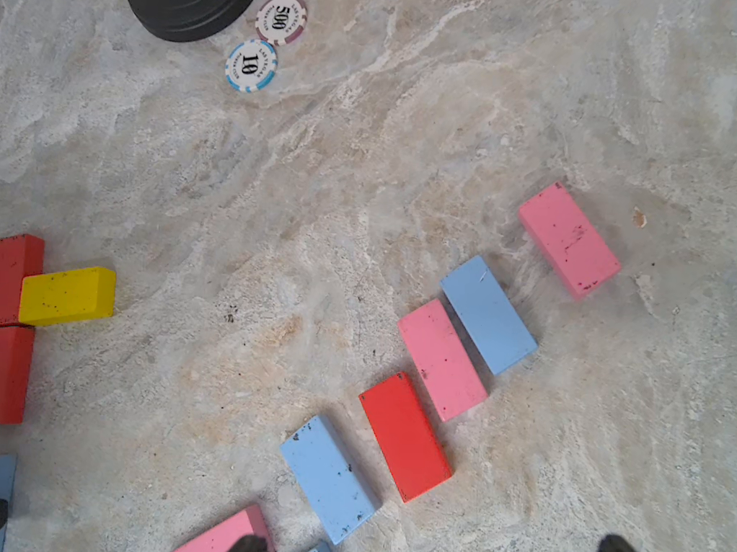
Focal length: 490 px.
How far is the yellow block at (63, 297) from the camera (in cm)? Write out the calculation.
Real size ≈ 6.6 cm
Edges: (20, 303), (114, 290)
Size in pixels = √((114 − 20)² + (303 − 290)²) = 95 px
Depth = focal length × real size ÷ size in pixels = 490 × 6.6 ÷ 95 = 34.0 cm
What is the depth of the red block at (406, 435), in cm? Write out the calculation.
Real size ≈ 2.9 cm
Edges: (381, 447), (429, 425)
Size in pixels = √((429 − 381)² + (447 − 425)²) = 53 px
Depth = focal length × real size ÷ size in pixels = 490 × 2.9 ÷ 53 = 26.8 cm
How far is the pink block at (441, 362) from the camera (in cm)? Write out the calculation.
Real size ≈ 5.9 cm
Edges: (416, 310), (465, 409)
Size in pixels = √((465 − 416)² + (409 − 310)²) = 110 px
Depth = focal length × real size ÷ size in pixels = 490 × 5.9 ÷ 110 = 26.3 cm
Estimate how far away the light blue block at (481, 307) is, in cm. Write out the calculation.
Real size ≈ 6.0 cm
Edges: (457, 268), (517, 362)
Size in pixels = √((517 − 457)² + (362 − 268)²) = 112 px
Depth = focal length × real size ÷ size in pixels = 490 × 6.0 ÷ 112 = 26.2 cm
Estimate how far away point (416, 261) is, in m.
0.305
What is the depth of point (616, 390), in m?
0.267
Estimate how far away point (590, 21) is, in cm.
32.0
